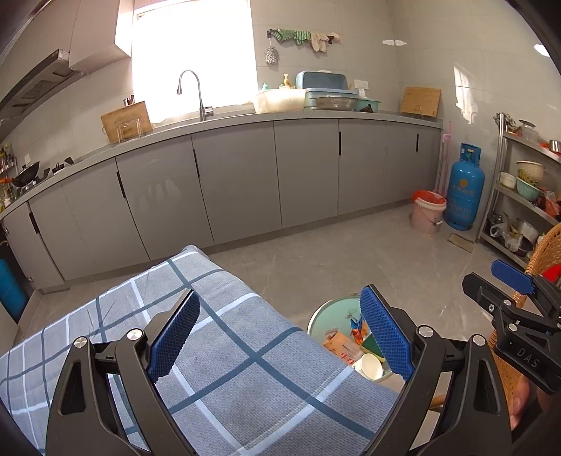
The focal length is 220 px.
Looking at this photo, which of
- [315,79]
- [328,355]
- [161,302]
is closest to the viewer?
[328,355]

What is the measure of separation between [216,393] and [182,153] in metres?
1.022

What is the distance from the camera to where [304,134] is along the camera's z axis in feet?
3.629

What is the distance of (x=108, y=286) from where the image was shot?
3.481 ft

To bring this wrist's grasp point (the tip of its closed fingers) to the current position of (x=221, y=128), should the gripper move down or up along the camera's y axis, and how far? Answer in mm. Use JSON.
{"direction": "up", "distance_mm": 535}

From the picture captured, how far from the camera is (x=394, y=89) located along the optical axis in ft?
5.502

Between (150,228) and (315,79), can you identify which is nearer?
(150,228)

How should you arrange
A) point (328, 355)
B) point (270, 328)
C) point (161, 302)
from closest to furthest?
1. point (328, 355)
2. point (270, 328)
3. point (161, 302)

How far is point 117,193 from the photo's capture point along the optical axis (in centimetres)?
90.5

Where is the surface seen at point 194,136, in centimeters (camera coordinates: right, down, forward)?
(-40.8, -45.7, 93.1)

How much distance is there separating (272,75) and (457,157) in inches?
65.59

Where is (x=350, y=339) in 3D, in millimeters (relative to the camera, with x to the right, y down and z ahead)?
(177, 264, 459)

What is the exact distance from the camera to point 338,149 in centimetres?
121.3

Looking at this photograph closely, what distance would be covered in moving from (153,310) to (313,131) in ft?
3.719

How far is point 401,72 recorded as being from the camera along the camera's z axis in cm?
156.2

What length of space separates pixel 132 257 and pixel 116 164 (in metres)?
0.566

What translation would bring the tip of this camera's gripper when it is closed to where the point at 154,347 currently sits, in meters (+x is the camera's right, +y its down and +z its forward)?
(-0.046, 0.009, -0.068)

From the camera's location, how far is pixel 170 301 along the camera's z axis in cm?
35.5

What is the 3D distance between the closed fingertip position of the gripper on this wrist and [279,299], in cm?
89.9

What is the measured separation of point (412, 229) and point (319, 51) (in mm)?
1616

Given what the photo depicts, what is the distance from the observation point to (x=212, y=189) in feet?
3.579

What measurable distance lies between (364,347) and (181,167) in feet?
3.470

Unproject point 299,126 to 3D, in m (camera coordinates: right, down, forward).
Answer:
(0.116, -0.563, 1.076)

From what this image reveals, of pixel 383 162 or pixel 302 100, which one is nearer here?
pixel 302 100

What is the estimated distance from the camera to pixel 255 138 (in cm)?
103.7

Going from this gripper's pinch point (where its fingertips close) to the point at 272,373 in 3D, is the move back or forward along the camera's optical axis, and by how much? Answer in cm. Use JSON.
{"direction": "forward", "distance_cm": 10.6}
